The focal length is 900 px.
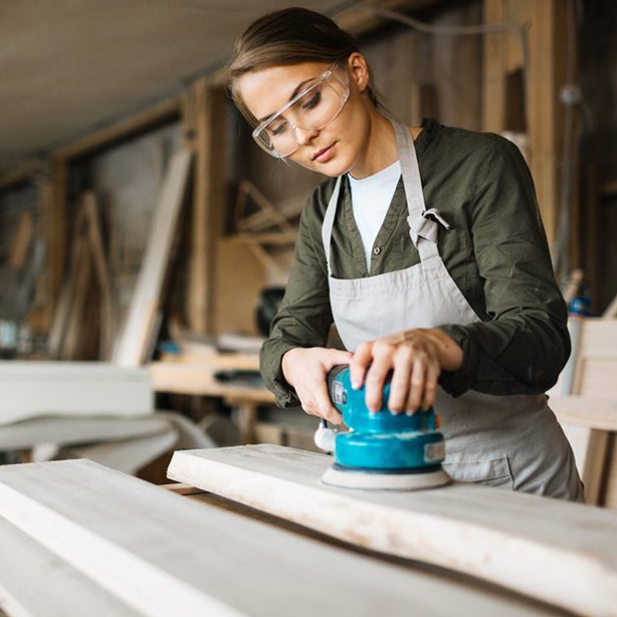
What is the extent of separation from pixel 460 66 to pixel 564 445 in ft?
12.2

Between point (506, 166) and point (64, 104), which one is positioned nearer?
point (506, 166)

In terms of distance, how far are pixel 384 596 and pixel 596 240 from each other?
3.63 m

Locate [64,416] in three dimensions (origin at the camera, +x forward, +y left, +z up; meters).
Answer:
(4.24, 1.15, -0.51)

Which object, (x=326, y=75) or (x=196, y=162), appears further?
(x=196, y=162)

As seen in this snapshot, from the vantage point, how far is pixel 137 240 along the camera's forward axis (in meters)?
8.47

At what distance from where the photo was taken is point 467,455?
5.50 ft

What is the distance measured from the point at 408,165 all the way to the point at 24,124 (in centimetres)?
747

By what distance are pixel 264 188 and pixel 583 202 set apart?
3157mm

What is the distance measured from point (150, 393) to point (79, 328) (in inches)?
187

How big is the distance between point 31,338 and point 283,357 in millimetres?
6478

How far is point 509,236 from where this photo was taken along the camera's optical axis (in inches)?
58.6

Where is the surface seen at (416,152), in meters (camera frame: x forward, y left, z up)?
(1.68, -0.20, 0.29)

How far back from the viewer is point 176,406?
749 cm

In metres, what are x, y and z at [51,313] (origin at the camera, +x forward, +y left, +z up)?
(9.49, 2.71, -0.05)

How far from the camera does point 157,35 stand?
5.94 m

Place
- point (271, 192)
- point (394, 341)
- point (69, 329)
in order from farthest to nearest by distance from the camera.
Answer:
point (69, 329) → point (271, 192) → point (394, 341)

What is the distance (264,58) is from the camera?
1.61 m

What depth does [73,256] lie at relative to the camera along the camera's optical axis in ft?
30.8

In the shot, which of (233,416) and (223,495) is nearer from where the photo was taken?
(223,495)

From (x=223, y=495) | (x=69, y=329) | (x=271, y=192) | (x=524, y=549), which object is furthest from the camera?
(x=69, y=329)

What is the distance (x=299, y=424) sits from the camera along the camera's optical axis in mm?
6277

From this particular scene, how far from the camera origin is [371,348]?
122cm
